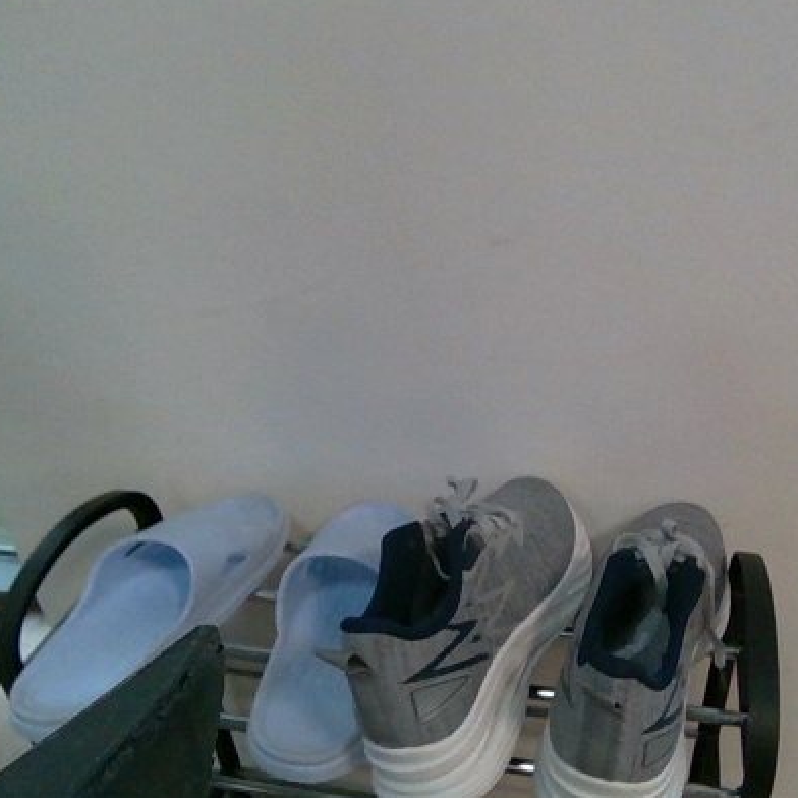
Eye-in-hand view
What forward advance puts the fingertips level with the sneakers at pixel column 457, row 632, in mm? 274
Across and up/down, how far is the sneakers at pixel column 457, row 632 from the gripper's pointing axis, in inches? left by 1.2 and down by 9.2
